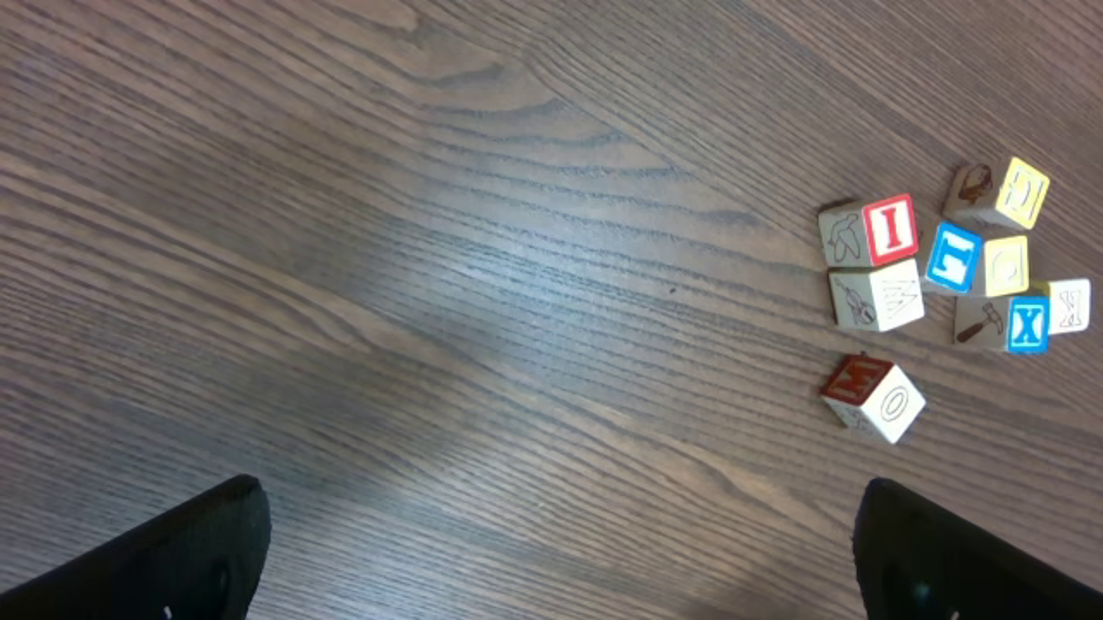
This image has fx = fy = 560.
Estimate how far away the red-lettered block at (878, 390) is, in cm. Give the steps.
Real size ≈ 4.1 cm
Edges: (850, 427), (897, 366)
Size in pixels = √((897 - 850)² + (427 - 366)²) = 77 px
Depth = focal length · real size / size in pixels = 560 · 4.1 / 77 = 29.8 cm
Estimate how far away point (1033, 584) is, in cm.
6.1
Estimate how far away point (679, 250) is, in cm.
27.5
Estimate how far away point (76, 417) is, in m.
0.211
